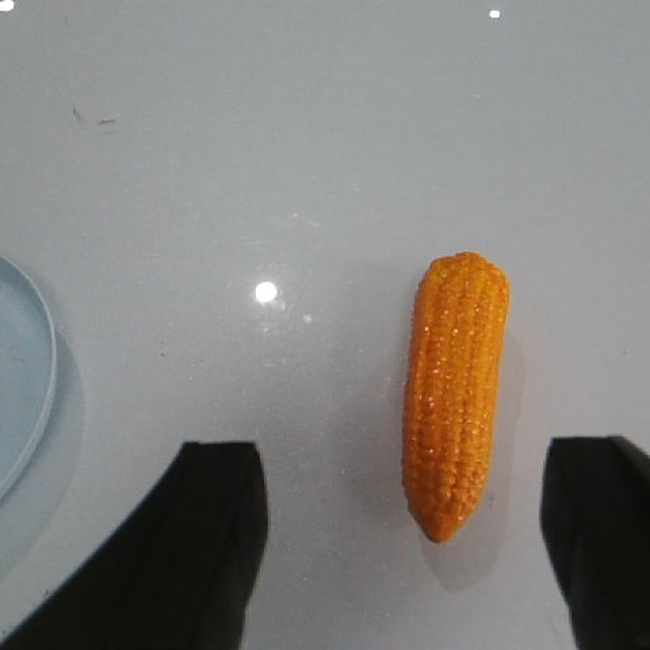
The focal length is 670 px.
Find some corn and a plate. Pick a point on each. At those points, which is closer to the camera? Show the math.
Corn: pixel (463, 294), depth ≈ 31.2 cm
Plate: pixel (6, 324), depth ≈ 35.8 cm
Comparison: 31.2 < 35.8
Answer: corn
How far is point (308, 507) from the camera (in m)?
0.310
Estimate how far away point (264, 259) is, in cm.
37.5
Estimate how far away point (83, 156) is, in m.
0.414
